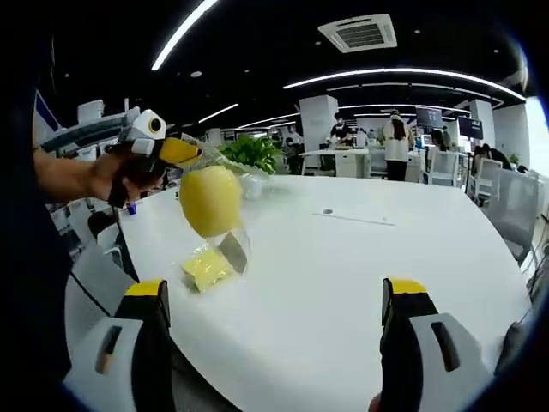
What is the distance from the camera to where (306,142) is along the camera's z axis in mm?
5666

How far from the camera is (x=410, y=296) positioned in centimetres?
6.6

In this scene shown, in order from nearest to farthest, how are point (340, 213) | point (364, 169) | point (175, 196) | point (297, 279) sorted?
point (297, 279) < point (340, 213) < point (175, 196) < point (364, 169)

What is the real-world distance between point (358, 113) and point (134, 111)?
7103 mm

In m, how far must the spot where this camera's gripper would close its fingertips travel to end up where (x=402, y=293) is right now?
0.081

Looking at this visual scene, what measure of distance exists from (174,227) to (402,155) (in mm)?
2687

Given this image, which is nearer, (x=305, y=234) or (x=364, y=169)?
(x=305, y=234)

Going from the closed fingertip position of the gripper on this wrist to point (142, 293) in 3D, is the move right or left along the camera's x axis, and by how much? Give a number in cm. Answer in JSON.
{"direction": "left", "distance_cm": 8.6}

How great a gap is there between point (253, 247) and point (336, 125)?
427.3cm

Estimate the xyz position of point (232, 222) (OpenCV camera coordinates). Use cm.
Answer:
(-4.2, 2.0, 17.2)

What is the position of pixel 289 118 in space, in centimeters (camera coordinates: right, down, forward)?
(46.8, -283.7, 566.4)

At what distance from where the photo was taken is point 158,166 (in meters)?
0.198

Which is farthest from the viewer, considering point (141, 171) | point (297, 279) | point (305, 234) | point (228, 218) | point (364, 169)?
point (364, 169)

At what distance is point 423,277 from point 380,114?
22.964 feet

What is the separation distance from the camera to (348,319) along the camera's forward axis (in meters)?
0.224

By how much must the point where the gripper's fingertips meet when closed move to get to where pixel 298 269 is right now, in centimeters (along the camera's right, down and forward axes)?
(3.6, 8.8, 23.8)

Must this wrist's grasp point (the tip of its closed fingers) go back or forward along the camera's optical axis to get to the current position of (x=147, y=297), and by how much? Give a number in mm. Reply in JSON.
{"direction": "back", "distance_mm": 57}

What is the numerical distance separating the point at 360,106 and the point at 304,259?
6.921 meters

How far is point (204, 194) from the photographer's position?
16.1cm

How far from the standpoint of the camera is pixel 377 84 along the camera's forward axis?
3.529 metres

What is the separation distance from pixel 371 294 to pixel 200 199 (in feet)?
1.015

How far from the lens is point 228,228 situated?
17.0 cm

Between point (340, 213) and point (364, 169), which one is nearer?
point (340, 213)

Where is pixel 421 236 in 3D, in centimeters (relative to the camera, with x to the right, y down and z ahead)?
(40.6, 9.4, 37.6)

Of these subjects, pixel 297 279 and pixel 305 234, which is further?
pixel 305 234

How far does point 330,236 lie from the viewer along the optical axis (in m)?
0.478

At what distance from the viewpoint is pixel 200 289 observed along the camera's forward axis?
1.054ft
